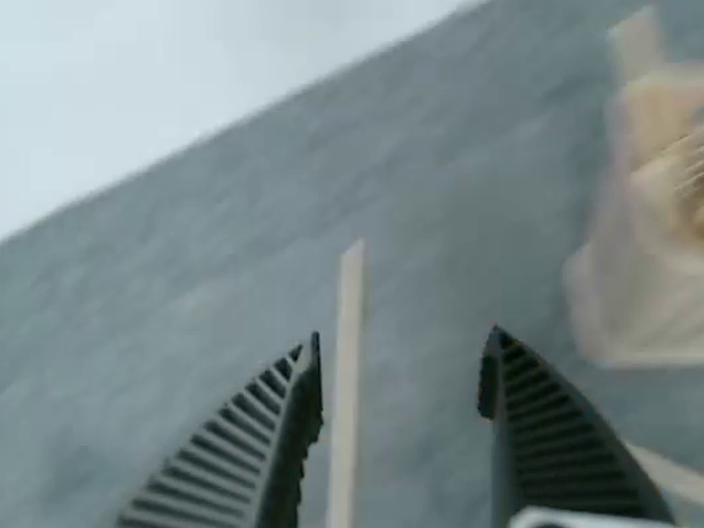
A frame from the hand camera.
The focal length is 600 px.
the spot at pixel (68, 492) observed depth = 36.1 cm
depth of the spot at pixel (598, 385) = 31.9 cm
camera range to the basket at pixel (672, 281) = 20.9 cm
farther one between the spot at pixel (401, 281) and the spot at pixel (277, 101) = the spot at pixel (277, 101)
